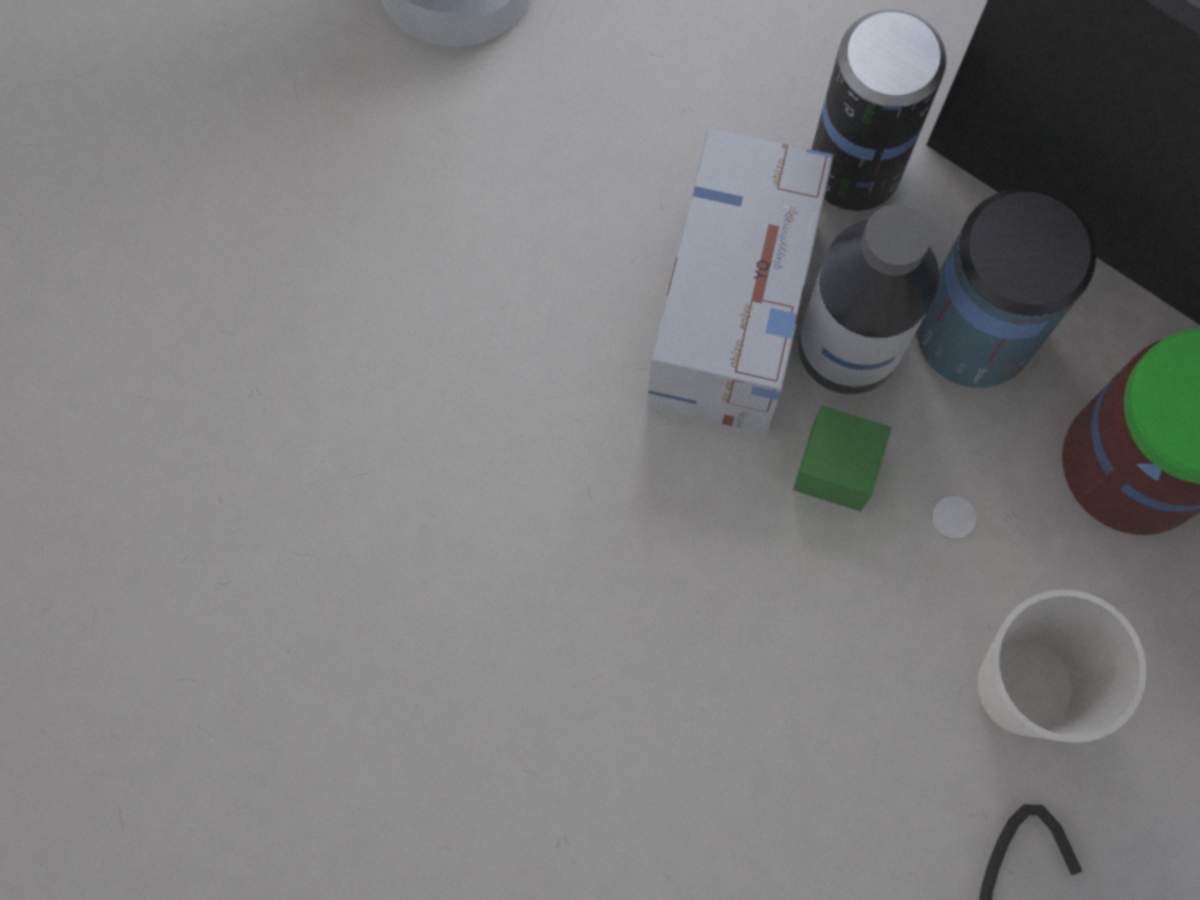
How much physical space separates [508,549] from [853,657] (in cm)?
19.0

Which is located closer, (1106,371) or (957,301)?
(957,301)

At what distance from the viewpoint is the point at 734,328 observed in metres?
0.814

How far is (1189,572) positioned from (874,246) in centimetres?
27.1

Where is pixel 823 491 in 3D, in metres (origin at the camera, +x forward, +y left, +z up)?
(0.858, -0.118, -0.022)

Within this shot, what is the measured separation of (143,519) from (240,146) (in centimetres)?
22.2

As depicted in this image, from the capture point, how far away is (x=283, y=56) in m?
0.945

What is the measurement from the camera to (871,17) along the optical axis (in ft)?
2.626

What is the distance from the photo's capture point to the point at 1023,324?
78.8cm

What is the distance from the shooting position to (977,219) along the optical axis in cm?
78.5

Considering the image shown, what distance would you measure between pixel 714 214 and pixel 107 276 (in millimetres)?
343

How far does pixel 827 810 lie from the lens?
32.70 inches

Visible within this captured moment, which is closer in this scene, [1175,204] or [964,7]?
[1175,204]

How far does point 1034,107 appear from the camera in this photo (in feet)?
2.715

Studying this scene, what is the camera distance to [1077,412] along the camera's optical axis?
2.907ft

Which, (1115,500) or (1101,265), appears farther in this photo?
(1101,265)

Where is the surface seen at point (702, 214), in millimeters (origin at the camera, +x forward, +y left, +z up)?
(831, -52, 120)
